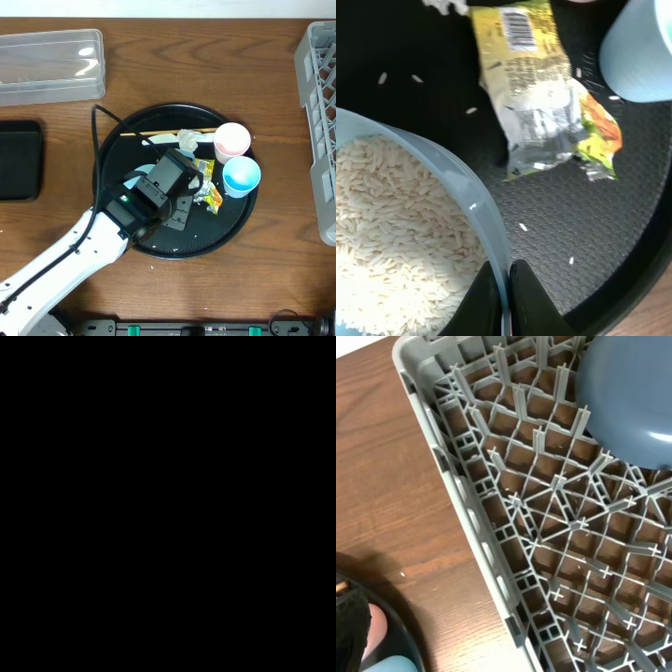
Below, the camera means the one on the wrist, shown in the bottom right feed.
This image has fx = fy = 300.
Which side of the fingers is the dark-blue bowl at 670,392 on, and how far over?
For the dark-blue bowl at 670,392: 15.4 cm right.
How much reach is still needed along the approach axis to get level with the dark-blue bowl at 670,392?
About 25.5 cm along the axis.
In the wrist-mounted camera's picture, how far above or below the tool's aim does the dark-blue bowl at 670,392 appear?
Roughly 4.6 cm up.
